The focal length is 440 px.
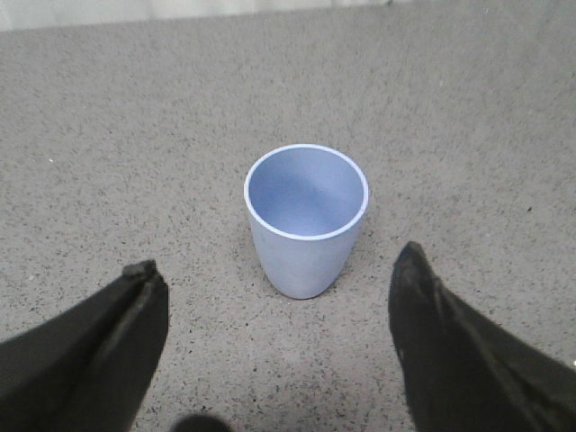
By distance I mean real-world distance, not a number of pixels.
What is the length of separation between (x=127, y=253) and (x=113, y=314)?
0.30 metres

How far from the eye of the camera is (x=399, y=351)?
0.346ft

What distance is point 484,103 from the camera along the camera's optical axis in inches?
19.63

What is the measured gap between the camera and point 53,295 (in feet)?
1.14

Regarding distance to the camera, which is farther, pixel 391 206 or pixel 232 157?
pixel 232 157

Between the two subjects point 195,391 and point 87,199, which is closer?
point 195,391

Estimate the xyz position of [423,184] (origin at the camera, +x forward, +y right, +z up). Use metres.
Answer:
(0.421, 0.128, 0.011)

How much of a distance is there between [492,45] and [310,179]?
39.6cm

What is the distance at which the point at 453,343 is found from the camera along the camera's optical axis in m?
0.08

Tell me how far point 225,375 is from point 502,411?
0.874 ft

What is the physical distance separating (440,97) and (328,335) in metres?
0.31

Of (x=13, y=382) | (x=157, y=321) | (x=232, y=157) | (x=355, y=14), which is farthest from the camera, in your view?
(x=355, y=14)

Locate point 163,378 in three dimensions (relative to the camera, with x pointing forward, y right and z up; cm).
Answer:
(30.6, -8.6, -12.6)

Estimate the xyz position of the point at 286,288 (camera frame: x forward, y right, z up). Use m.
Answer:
(0.327, -0.002, -0.068)

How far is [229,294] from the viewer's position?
0.35 meters

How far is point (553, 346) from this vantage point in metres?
0.32

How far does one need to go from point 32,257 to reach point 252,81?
11.66 inches

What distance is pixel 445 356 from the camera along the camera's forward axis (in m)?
0.09

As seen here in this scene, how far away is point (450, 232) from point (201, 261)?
215mm

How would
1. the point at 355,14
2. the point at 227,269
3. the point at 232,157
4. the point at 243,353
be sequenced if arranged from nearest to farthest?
the point at 243,353 < the point at 227,269 < the point at 232,157 < the point at 355,14

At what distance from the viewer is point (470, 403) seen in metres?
0.08

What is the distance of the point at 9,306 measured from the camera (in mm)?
340

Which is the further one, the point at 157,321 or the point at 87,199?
the point at 87,199
